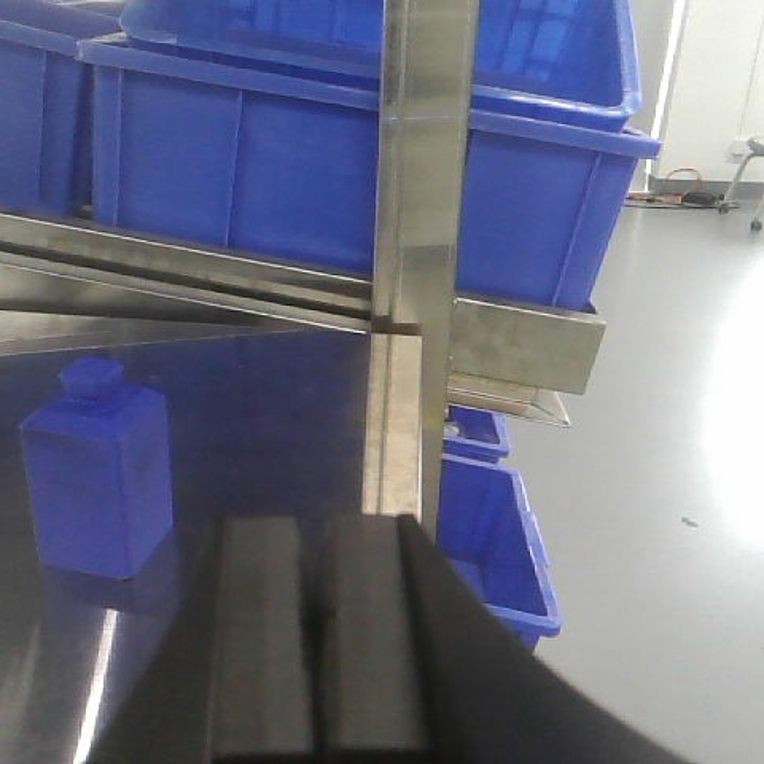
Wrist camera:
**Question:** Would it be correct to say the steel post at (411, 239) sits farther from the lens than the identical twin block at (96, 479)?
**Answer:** yes

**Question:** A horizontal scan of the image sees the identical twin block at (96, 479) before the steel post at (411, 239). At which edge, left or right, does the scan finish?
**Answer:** right

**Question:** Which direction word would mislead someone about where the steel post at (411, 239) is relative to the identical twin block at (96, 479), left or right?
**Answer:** left

